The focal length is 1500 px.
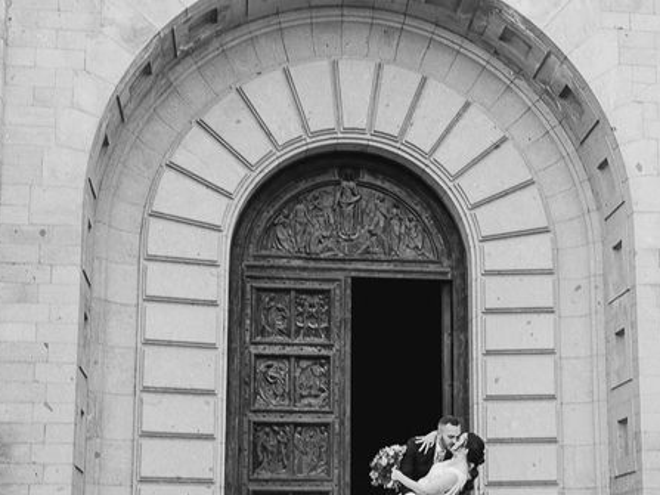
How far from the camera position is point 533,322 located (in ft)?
67.7

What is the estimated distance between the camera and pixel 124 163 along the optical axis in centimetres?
2038

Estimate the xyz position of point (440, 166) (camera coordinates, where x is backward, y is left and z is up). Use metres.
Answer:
(-21.07, -1.56, 1.14)

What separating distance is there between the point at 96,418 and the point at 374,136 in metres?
5.50

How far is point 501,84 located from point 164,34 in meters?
5.02

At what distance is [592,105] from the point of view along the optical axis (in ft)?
66.2

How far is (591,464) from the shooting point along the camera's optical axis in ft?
66.5

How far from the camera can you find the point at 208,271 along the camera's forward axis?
20.3 m

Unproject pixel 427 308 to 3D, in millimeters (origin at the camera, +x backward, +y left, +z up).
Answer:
(-27780, -1809, -1124)

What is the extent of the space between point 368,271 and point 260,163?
2.19 metres

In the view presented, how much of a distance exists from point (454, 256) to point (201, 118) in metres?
4.09

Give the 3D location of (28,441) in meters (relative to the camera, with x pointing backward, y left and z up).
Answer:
(-17.97, 3.62, -2.33)

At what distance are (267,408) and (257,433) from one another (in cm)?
37

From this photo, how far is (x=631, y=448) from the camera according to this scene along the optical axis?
63.9ft

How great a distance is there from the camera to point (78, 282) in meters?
18.5

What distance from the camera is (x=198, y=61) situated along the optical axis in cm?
2080

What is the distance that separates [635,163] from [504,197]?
202cm

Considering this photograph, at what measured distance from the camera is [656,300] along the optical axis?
1949 centimetres
